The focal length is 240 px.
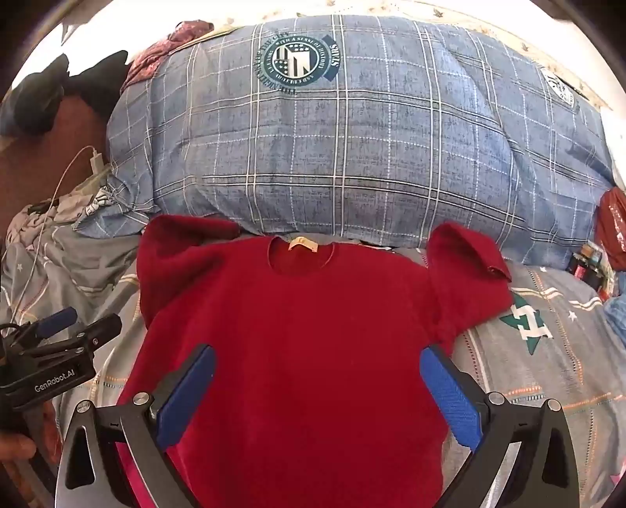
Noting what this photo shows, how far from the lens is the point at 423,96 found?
0.281 meters

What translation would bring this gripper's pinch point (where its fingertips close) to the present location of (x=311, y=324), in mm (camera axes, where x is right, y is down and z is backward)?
(-4, 15, -125)

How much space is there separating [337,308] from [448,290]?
0.128m

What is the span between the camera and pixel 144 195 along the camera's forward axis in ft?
1.359

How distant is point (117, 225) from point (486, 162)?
2.387 feet

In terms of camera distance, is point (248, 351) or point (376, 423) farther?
point (248, 351)

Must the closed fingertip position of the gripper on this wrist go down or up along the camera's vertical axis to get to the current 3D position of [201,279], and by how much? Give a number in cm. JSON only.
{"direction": "up", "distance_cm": 3.3}

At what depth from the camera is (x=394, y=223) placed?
37.8cm

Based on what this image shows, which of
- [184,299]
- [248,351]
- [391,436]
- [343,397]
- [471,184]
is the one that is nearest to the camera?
[391,436]

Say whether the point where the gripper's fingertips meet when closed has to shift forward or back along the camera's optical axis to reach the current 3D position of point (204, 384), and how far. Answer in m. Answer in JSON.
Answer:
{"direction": "back", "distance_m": 0.036}

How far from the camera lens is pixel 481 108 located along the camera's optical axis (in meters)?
0.250

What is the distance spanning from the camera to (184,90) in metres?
0.330

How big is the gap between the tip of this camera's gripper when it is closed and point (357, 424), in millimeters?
101

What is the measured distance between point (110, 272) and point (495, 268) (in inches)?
25.14

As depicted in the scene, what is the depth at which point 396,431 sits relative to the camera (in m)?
0.161

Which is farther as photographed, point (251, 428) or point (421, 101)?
point (421, 101)

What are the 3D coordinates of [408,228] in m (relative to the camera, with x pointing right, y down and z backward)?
(0.159, -0.083, -0.382)

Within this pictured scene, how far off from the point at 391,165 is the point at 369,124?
7.9cm

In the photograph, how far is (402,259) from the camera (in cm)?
32.8

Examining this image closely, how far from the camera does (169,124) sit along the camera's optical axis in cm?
36.6

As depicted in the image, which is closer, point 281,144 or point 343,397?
point 343,397

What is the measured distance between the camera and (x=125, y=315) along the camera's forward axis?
0.282 m

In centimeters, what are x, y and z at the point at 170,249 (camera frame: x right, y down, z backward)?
(-21.7, -4.1, -31.5)

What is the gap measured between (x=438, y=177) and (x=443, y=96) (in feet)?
0.484

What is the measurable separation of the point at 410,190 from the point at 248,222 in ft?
0.963

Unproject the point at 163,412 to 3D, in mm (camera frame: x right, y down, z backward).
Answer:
(-51, 46, -61)

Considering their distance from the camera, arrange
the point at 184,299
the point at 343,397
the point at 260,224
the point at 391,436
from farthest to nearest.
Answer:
the point at 260,224 → the point at 184,299 → the point at 343,397 → the point at 391,436
